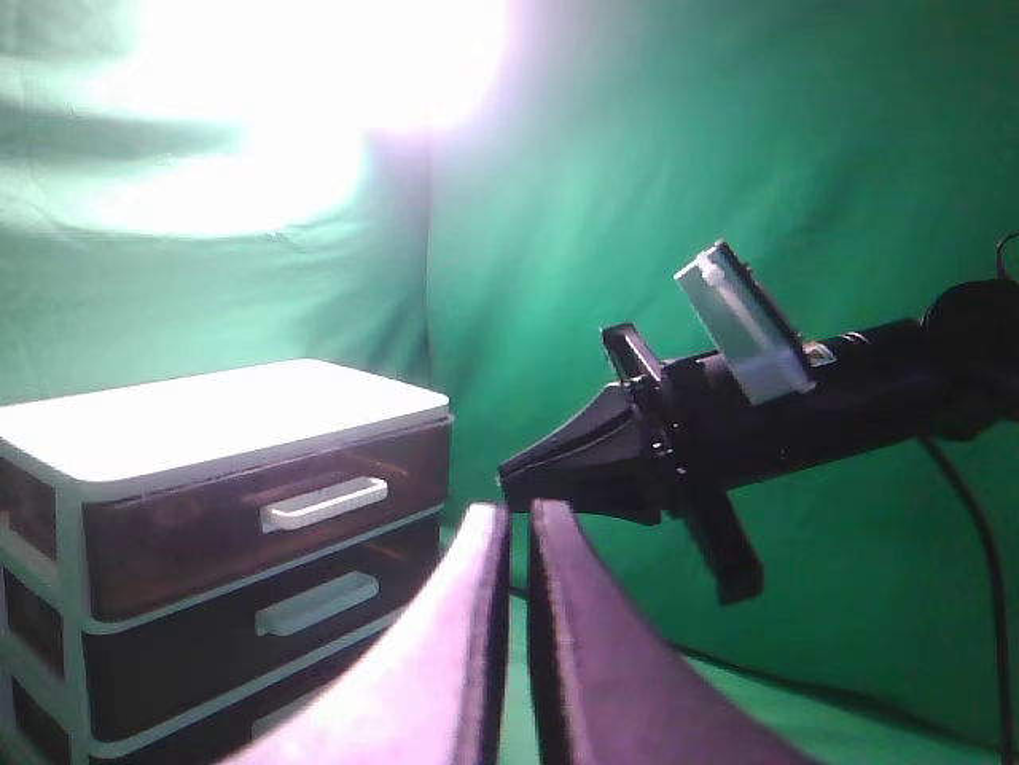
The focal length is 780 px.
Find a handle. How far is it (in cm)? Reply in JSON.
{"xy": [303, 510], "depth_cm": 59.0}
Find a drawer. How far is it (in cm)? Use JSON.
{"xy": [153, 670], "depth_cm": 55.4}
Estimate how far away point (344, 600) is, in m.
0.65
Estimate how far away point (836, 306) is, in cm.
69.8
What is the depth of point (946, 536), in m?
0.69
